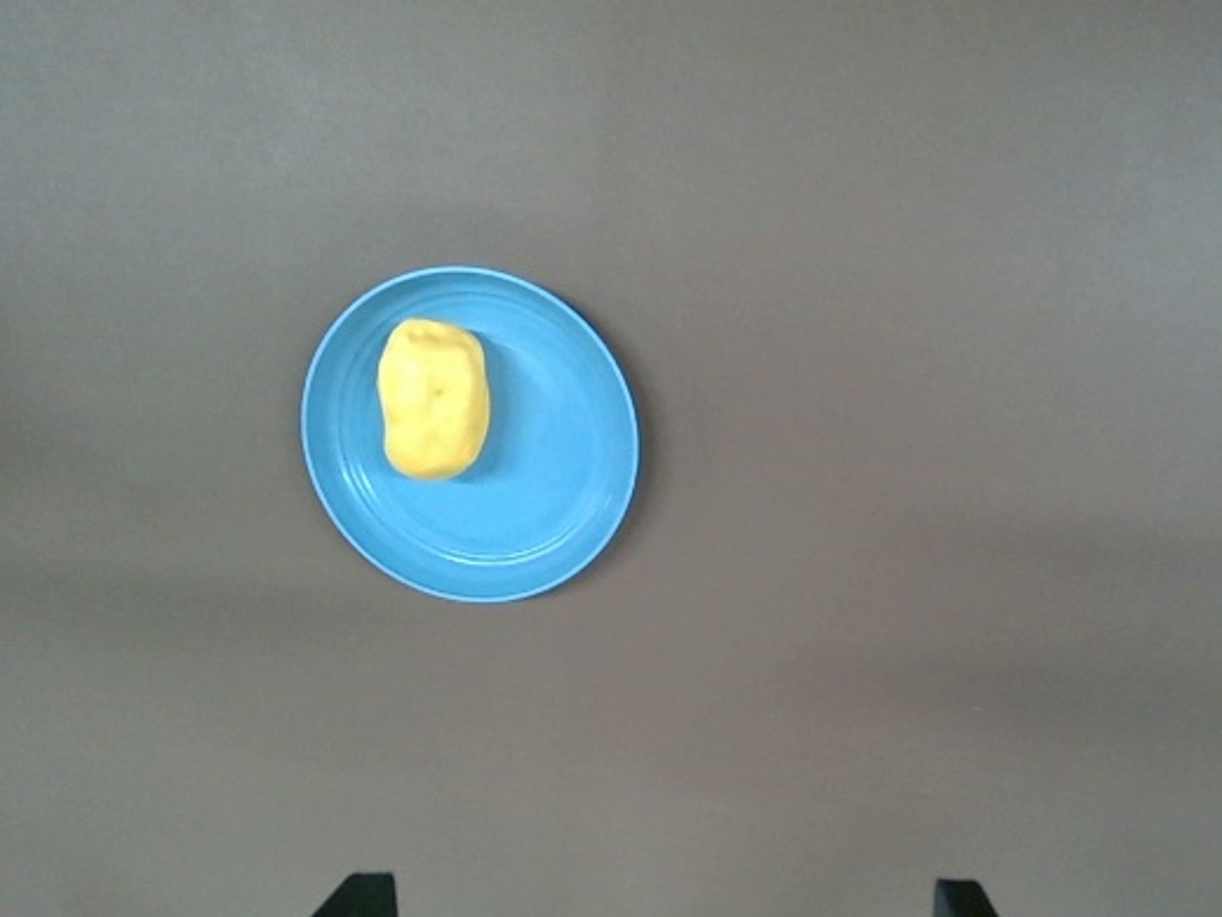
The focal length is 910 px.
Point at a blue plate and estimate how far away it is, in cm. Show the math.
Location: (506, 530)
Endpoints: (347, 310), (593, 557)
Size in the image = sqrt((593 - 347)^2 + (557 - 310)^2) = 349 px
Real size ≈ 19.7 cm
Distance from the camera = focal length * real size / size in the image = 910 * 19.7 / 349 = 51.4 cm
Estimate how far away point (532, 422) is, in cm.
54.9
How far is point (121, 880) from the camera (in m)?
0.648
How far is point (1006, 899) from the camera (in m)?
0.647
